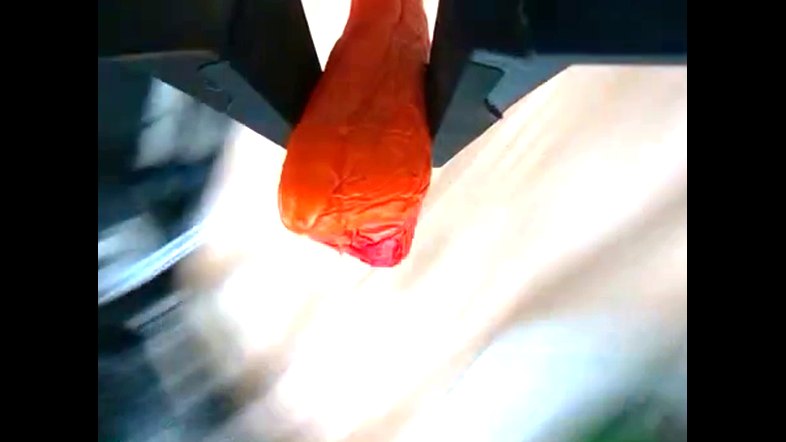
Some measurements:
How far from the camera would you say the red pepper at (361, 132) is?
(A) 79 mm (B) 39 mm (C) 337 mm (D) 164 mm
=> (A)
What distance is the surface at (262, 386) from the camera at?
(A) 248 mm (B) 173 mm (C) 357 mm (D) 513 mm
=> (D)
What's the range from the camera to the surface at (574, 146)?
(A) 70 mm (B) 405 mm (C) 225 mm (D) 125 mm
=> (C)
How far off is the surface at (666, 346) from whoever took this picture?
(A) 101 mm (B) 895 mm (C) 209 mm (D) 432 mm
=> (C)
